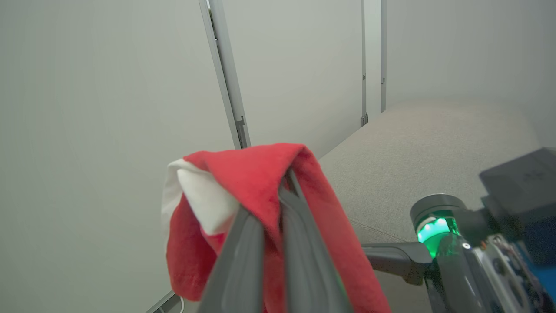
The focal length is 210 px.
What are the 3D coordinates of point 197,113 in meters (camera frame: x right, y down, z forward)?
(-0.241, -0.109, 0.630)

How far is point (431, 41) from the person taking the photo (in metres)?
1.07

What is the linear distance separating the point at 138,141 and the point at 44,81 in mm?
207

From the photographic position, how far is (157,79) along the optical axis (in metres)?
0.54

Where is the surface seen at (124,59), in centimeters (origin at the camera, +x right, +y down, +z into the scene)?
(-35.6, -20.8, 47.6)

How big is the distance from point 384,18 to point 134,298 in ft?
5.39

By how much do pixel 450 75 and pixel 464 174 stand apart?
925 mm

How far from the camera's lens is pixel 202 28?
0.60 m

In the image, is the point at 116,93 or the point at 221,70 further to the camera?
the point at 221,70

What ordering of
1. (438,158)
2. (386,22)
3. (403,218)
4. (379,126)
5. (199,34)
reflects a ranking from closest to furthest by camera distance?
(403,218), (438,158), (199,34), (379,126), (386,22)

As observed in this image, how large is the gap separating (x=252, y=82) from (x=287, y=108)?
0.23 meters

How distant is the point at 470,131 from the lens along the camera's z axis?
25.55 inches

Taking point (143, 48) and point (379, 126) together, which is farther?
point (379, 126)

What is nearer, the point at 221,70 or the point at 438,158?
the point at 438,158

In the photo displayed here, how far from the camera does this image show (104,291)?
0.50 m

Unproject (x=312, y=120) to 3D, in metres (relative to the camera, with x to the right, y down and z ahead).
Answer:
(0.178, -0.150, 1.096)

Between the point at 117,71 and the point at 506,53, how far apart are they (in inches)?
59.43

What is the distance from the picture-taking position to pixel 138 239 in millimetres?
553

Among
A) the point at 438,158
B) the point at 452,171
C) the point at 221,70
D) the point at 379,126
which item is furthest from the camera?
the point at 379,126

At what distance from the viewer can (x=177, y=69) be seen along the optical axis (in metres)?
0.57

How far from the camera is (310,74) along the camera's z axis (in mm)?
1021

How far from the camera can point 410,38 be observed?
1110 mm

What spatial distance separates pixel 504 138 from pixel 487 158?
0.16 metres
